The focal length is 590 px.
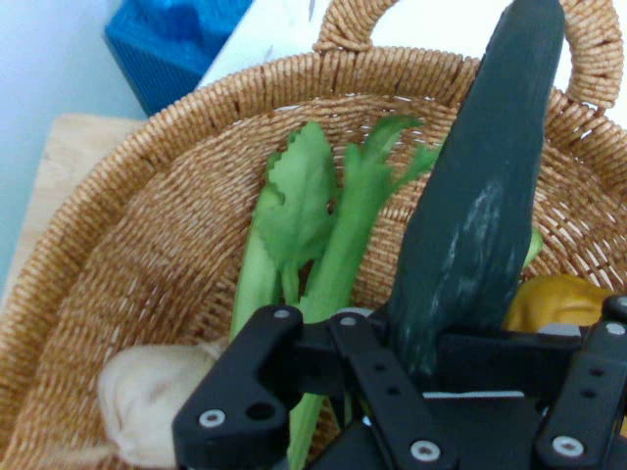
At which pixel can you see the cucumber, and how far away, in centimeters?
(480,215), 14.8 centimeters

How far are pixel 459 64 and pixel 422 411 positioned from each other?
186 millimetres

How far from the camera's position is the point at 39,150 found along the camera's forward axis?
0.481 metres

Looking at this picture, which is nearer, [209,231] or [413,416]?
[413,416]

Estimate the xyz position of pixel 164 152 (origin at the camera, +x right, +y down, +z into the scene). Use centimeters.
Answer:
(-6.6, -3.6, 25.9)

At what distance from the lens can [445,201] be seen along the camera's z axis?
15.3 cm

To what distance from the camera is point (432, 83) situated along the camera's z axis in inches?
10.22

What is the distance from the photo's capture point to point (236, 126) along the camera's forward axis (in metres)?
0.271

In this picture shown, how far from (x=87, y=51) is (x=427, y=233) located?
0.428 m

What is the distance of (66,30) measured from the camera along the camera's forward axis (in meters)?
0.460

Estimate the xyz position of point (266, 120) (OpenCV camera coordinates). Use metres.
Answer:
(-0.022, -0.052, 0.273)

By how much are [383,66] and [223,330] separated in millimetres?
146

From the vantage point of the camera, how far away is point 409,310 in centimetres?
15.1

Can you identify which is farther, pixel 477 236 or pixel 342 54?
pixel 342 54

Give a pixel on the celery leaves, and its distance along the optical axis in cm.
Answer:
(303,215), 26.9 cm

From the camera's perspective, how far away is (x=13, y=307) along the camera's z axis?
0.234 m

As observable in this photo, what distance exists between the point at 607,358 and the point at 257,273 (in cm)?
16.9

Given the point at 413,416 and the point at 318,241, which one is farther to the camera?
the point at 318,241

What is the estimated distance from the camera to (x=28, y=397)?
24.7cm
